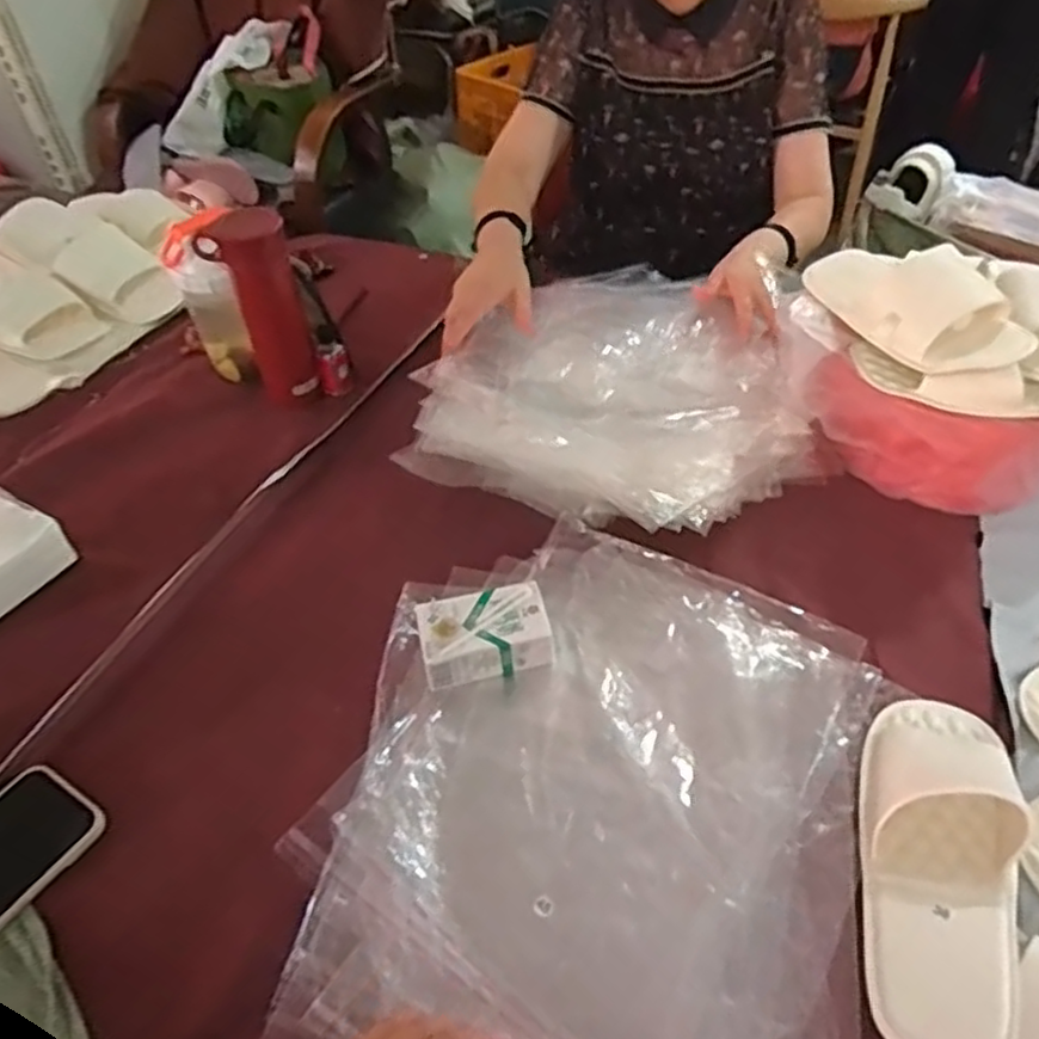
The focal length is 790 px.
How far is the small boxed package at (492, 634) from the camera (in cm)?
68.7
